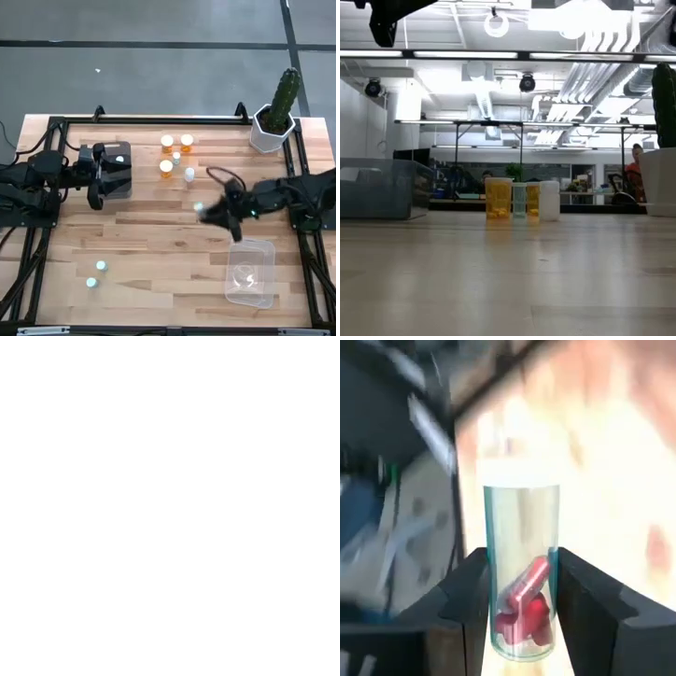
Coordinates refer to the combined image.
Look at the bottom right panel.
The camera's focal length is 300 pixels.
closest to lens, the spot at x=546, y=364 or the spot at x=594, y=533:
The spot at x=594, y=533.
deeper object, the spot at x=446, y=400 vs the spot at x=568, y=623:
The spot at x=446, y=400.
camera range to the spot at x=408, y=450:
28.2 in.
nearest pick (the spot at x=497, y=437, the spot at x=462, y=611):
The spot at x=462, y=611.
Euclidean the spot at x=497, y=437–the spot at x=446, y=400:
7.6 in.
